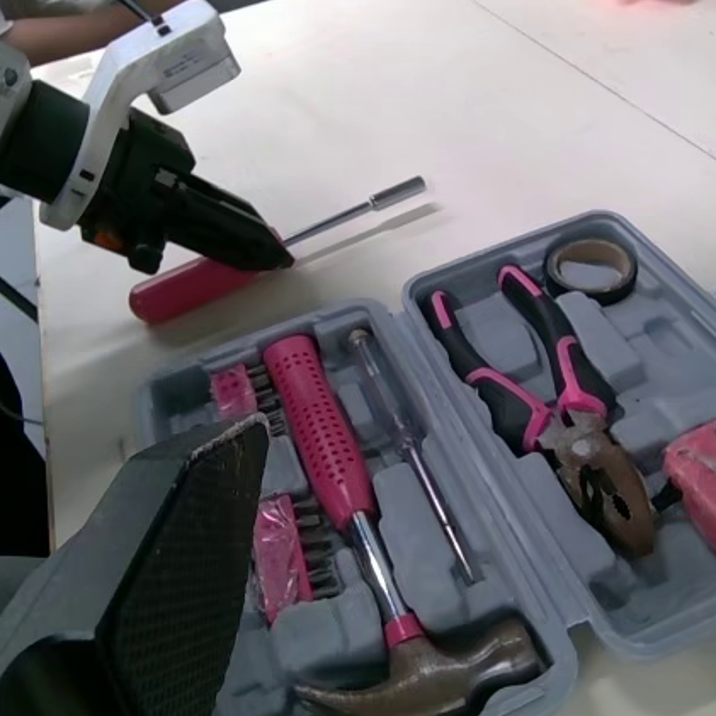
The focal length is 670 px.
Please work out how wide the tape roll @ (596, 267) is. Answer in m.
0.043m
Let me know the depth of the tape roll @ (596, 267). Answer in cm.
32.6cm
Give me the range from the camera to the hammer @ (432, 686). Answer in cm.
19.8cm
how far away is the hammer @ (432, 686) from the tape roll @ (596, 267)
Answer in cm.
21.0cm
